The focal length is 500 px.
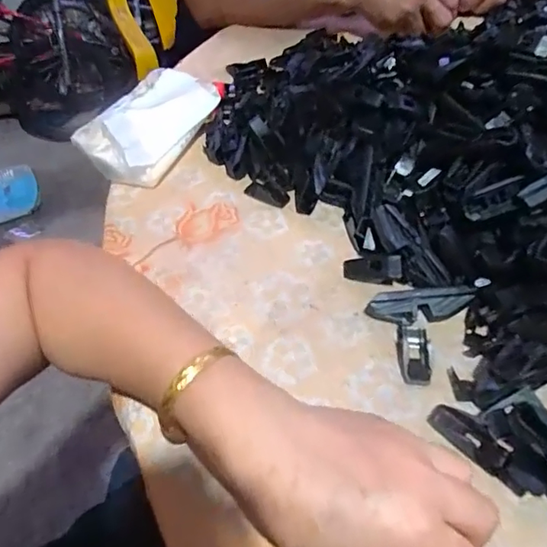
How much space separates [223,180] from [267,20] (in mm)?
366

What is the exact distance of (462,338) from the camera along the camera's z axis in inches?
14.38

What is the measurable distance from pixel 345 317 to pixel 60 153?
1469mm

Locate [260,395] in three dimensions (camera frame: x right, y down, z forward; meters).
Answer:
(-0.008, 0.060, 0.263)

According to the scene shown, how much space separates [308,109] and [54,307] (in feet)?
0.969

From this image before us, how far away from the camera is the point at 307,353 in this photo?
1.140ft

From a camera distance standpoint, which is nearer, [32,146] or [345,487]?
[345,487]

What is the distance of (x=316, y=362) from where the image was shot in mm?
346

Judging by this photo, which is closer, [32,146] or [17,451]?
[17,451]

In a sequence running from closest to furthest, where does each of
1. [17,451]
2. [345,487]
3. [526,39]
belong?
[345,487] < [526,39] < [17,451]

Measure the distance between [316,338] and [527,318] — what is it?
0.137 m

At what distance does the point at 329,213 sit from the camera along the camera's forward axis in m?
0.438

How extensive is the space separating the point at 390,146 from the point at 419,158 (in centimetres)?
2.5

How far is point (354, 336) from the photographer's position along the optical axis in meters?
0.363

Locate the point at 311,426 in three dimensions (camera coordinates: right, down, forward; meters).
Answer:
(0.017, 0.071, 0.252)

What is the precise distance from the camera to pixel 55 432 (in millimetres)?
1065

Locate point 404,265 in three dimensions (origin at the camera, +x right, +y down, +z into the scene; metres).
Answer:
(0.094, -0.009, 0.377)

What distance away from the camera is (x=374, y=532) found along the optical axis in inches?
9.02

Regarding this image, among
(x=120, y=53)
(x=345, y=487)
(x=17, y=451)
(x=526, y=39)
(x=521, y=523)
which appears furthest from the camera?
(x=120, y=53)

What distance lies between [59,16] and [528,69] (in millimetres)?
1556

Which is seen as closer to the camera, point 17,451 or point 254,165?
point 254,165

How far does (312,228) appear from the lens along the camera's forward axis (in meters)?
0.422

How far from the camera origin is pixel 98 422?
1086 millimetres
